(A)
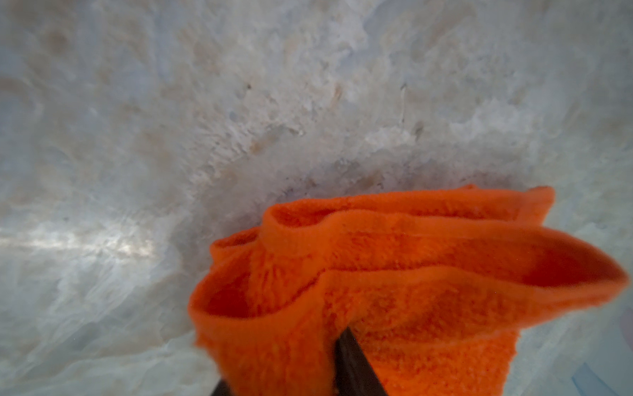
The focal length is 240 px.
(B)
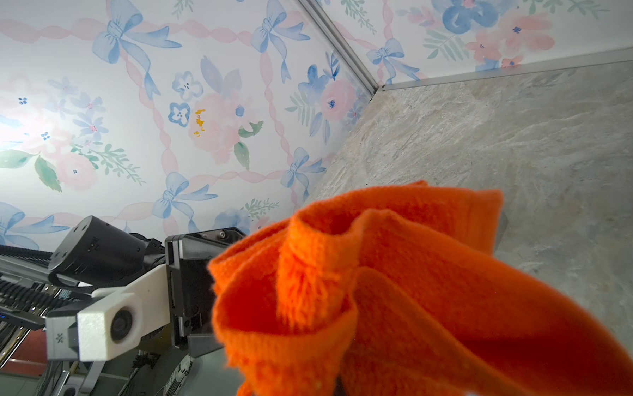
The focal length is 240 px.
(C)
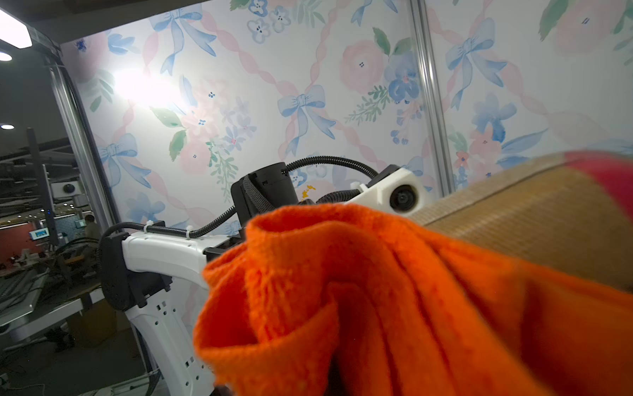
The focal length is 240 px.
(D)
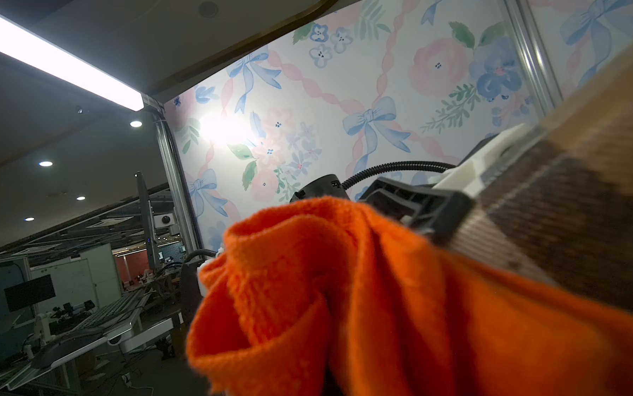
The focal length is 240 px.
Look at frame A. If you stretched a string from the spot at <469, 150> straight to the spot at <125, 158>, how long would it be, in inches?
~4.7 inches
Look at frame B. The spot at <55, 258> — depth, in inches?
~8.4 inches
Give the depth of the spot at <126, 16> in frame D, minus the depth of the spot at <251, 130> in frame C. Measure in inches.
33.9 inches
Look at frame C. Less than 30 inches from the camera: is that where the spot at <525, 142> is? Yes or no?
yes
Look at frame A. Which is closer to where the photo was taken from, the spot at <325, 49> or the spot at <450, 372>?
the spot at <325, 49>
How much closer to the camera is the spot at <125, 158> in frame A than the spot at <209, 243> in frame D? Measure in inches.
26.2 inches
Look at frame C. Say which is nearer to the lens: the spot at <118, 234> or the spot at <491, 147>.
the spot at <118, 234>
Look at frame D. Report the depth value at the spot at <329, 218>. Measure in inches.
~3.0 inches
